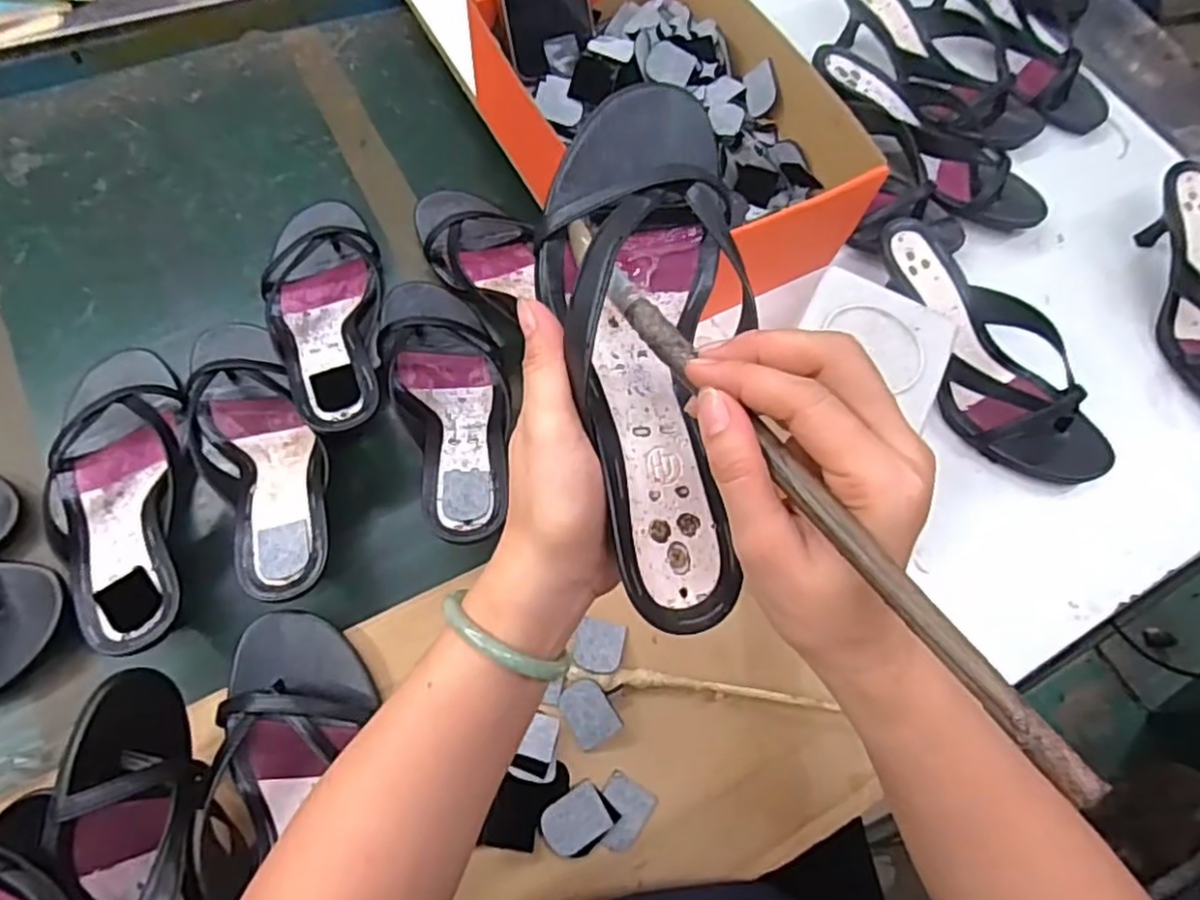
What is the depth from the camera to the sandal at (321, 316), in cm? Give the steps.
Opposite edges: (315, 203), (336, 432)
Actual size across the view ≈ 17.7 cm
Size in pixels = √((336 - 315)² + (432 - 203)²) = 230 px
Focal length ≈ 710 px
Distance = focal length × actual size / size in pixels = 710 × 17.7 / 230 = 54.6 cm
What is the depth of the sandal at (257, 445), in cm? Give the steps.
Opposite edges: (213, 328), (311, 589)
Actual size across the view ≈ 19.6 cm
Size in pixels = √((311 - 213)² + (589 - 328)²) = 279 px
Distance = focal length × actual size / size in pixels = 710 × 19.6 / 279 = 49.9 cm
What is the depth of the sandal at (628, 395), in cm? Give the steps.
Opposite edges: (603, 99), (715, 625)
Actual size across the view ≈ 23.1 cm
Size in pixels = √((715 - 603)² + (625 - 99)²) = 538 px
Distance = focal length × actual size / size in pixels = 710 × 23.1 / 538 = 30.5 cm
